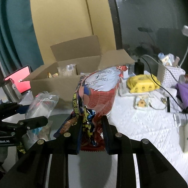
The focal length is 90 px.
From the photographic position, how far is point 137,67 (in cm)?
38.0

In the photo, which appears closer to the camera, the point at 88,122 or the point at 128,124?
the point at 88,122

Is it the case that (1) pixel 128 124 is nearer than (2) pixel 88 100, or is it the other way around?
(2) pixel 88 100

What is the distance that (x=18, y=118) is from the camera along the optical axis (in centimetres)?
30.0

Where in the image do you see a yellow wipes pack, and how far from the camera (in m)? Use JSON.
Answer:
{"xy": [142, 85], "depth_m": 0.286}

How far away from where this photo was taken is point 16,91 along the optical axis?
1.188 ft

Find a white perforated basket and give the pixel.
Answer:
(170, 76)

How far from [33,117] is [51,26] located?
0.443 metres

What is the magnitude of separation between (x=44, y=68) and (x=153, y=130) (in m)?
0.530

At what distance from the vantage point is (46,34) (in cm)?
34.9

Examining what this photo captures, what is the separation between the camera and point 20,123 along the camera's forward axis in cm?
9.7

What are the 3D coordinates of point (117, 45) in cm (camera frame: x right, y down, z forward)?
(12.9, -26.2, 41.5)

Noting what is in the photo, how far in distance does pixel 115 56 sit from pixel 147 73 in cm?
22.8

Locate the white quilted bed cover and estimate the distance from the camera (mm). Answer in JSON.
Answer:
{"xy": [144, 127], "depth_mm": 215}

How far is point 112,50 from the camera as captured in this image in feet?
1.252

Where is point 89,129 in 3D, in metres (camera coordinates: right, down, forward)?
(-0.006, 0.044, 0.106)

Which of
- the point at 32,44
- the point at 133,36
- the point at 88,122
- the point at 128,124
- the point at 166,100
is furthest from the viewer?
the point at 133,36

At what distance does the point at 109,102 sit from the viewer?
113 millimetres

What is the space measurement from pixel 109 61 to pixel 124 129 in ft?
0.726

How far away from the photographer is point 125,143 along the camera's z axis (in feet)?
0.213
